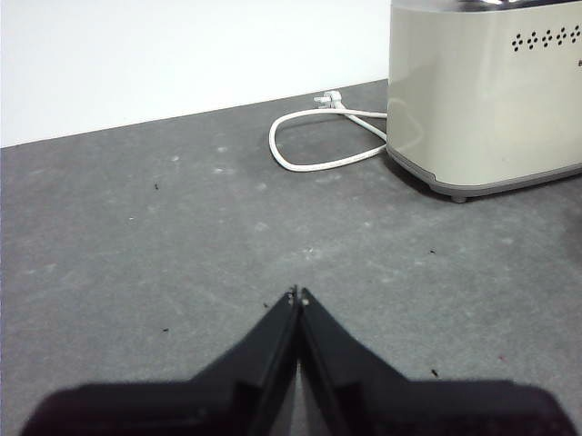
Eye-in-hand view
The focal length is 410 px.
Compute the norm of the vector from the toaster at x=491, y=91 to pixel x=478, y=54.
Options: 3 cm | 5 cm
3 cm
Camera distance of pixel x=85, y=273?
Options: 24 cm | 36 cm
36 cm
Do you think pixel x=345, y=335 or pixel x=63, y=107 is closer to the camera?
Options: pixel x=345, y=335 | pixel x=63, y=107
pixel x=345, y=335
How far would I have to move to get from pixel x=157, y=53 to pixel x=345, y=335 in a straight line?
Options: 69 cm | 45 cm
69 cm
